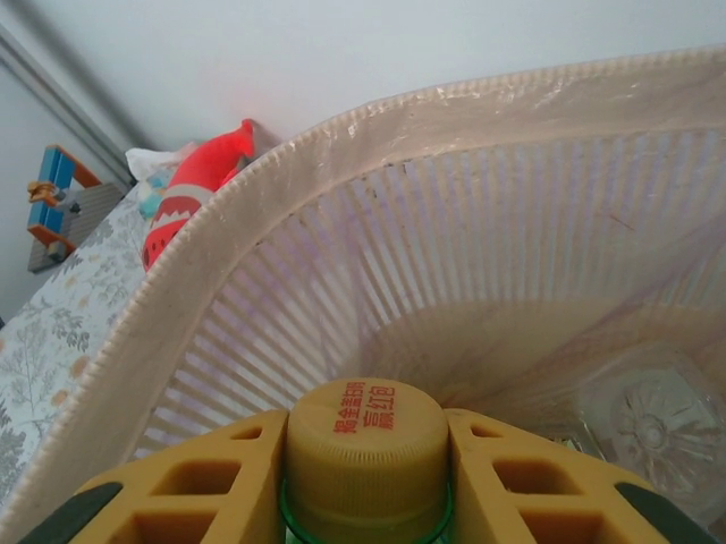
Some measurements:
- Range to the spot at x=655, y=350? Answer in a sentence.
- In camera coordinates, the spot at x=655, y=350 has a depth of 176 millimeters.
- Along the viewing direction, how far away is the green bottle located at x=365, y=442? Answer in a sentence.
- The photo places the green bottle located at x=365, y=442 at a depth of 73 millimeters.
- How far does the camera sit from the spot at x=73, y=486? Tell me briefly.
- The depth of the spot at x=73, y=486 is 103 millimeters.
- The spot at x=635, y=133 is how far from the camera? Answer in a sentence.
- The z-distance from the camera to the spot at x=635, y=133 is 117 millimeters.
